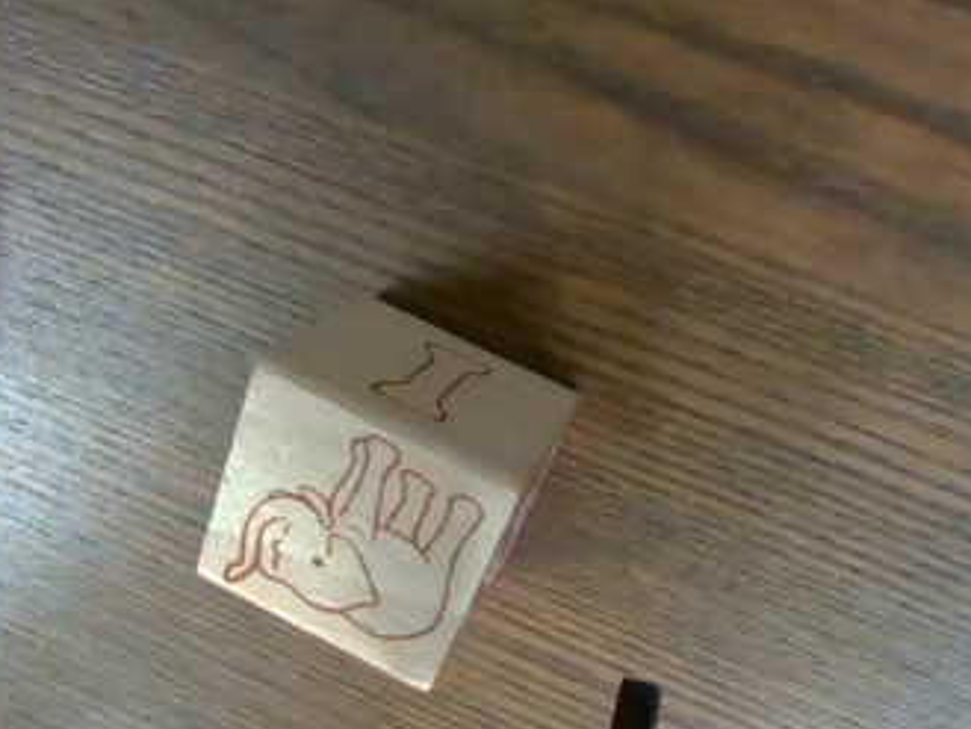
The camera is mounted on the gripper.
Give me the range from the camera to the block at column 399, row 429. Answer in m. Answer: Somewhere near 0.096 m.
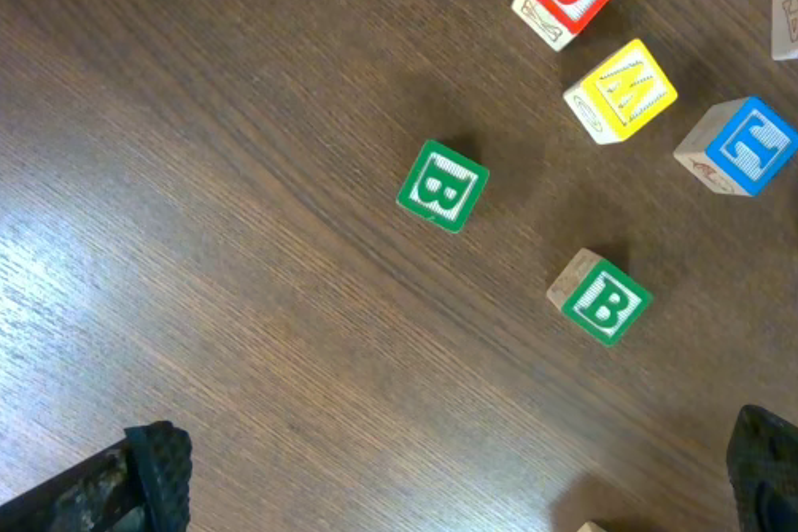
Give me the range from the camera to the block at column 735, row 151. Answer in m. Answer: Somewhere near 0.214 m.
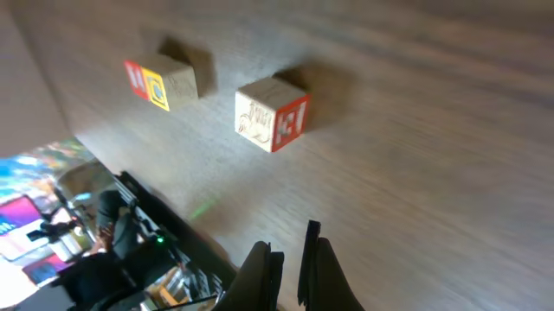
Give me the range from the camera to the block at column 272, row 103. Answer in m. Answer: Somewhere near 0.149 m.
